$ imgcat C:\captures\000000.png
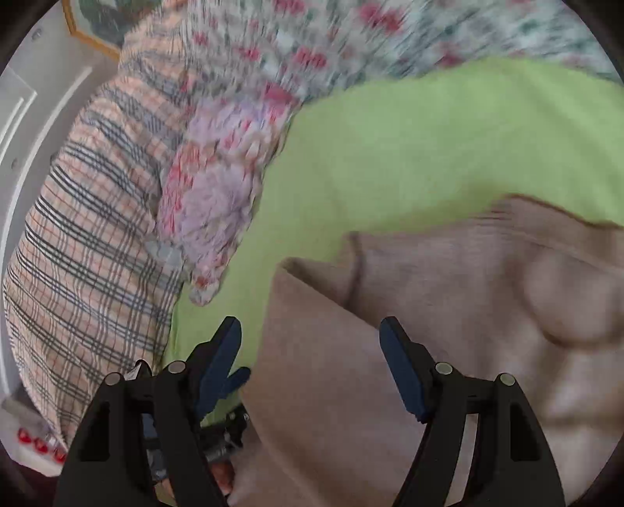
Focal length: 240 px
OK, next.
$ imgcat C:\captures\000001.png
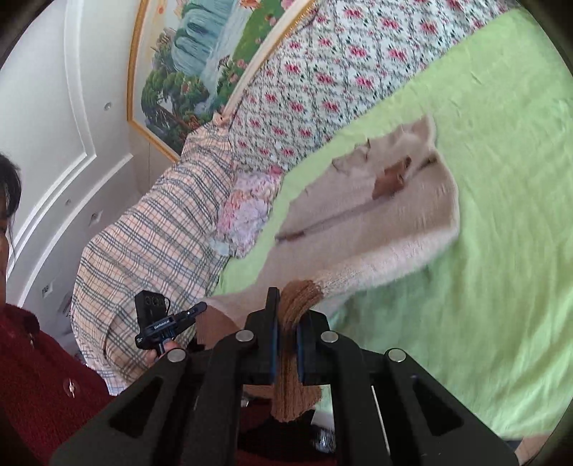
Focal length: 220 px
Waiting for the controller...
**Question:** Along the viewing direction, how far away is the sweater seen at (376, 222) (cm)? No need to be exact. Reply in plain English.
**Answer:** Roughly 30 centimeters.

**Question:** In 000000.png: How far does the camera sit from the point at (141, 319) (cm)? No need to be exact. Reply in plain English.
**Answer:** About 42 centimeters from the camera.

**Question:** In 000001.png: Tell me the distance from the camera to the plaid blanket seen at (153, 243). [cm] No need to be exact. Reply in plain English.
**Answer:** Maybe 73 centimeters.

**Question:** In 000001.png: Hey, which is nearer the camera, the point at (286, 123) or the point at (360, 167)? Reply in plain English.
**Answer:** Going with the point at (360, 167).

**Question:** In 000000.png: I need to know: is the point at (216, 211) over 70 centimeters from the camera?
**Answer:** no

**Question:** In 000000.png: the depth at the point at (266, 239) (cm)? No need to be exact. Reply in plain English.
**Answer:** Estimated at 33 centimeters.

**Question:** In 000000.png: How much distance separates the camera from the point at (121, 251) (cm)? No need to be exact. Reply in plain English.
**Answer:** Approximately 41 centimeters.

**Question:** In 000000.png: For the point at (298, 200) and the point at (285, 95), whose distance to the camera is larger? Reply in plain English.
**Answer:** The point at (285, 95) is more distant.

